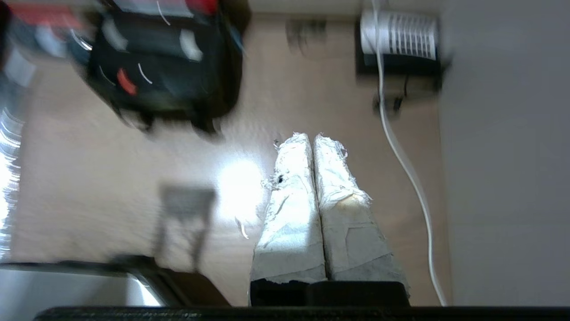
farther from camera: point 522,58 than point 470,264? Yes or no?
no
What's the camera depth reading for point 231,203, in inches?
27.5 inches
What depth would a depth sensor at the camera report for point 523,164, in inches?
18.0 inches
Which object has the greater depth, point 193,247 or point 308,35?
point 308,35
